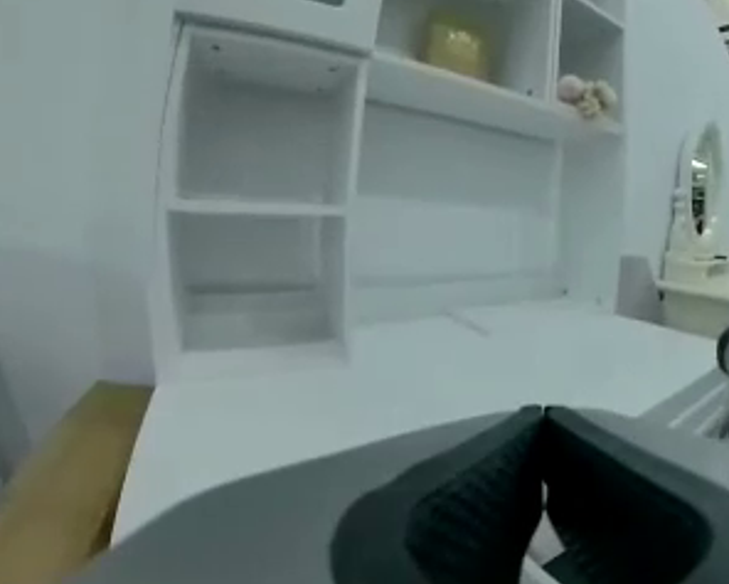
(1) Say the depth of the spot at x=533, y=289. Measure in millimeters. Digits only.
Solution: 1015
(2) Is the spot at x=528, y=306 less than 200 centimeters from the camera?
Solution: yes
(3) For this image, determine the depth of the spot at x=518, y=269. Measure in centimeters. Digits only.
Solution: 98.9
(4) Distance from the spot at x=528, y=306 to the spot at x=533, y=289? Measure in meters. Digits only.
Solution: 0.083
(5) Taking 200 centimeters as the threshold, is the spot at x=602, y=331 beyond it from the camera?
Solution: no
